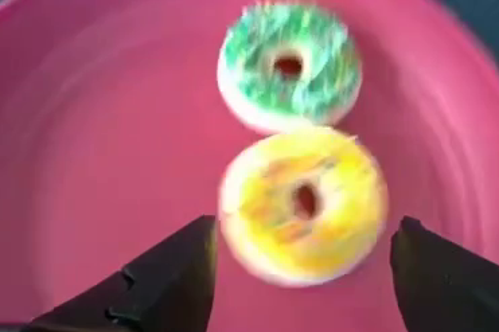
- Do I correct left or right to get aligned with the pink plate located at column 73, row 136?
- Left.
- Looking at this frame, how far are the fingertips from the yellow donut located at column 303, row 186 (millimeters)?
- About 21 mm.
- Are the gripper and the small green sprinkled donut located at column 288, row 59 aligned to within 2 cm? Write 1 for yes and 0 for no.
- 0
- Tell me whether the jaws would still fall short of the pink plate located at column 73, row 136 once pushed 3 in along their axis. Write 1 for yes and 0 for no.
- 0
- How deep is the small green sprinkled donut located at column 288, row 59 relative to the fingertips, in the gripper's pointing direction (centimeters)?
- About 4.6 cm.
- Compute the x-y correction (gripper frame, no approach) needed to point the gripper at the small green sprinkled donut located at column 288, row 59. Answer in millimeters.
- Left 5 mm and up 39 mm.
